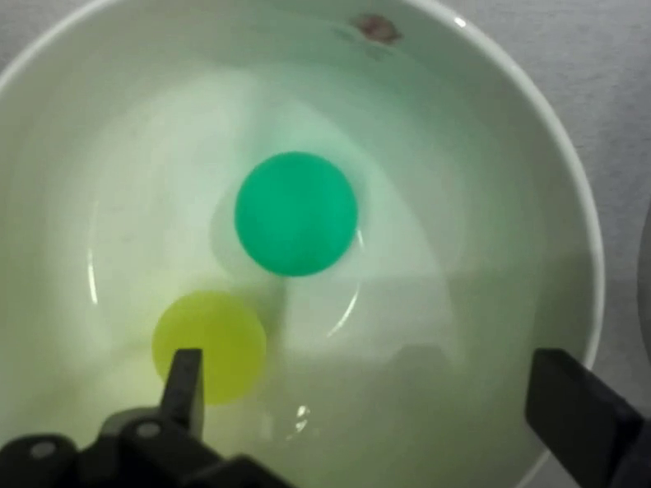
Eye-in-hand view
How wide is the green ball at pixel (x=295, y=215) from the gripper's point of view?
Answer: I'd put it at 0.042 meters.
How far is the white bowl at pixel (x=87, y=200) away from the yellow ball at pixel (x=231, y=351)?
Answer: Looks like 0.073 meters.
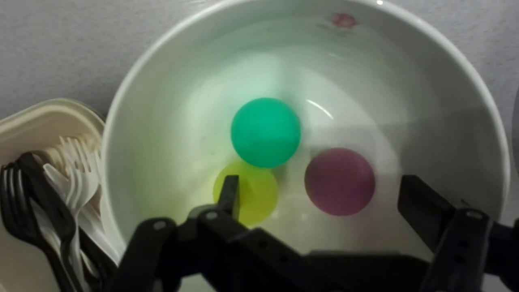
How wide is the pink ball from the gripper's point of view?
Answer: I'd put it at 0.044 meters.
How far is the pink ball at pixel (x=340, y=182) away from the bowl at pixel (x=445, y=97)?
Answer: Looks like 0.081 meters.
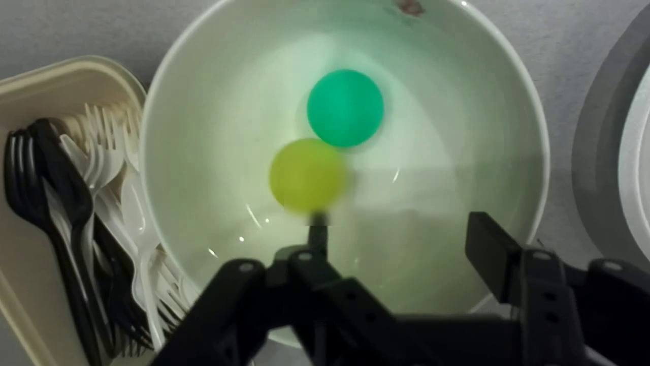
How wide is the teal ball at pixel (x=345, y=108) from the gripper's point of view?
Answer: I'd put it at 0.043 meters.
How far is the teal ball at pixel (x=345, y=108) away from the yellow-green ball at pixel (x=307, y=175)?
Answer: Looks like 0.046 meters.
